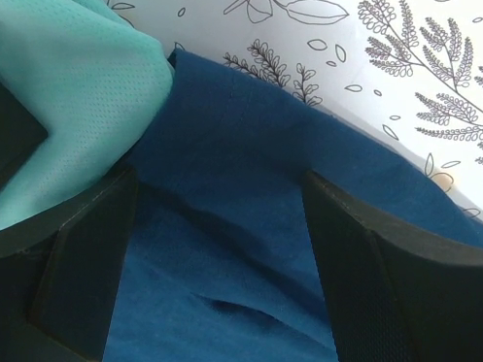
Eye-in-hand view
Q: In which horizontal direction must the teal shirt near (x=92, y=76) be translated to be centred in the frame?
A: right
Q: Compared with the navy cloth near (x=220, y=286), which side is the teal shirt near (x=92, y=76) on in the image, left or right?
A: left
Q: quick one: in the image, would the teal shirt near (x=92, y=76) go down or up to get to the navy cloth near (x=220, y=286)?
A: down
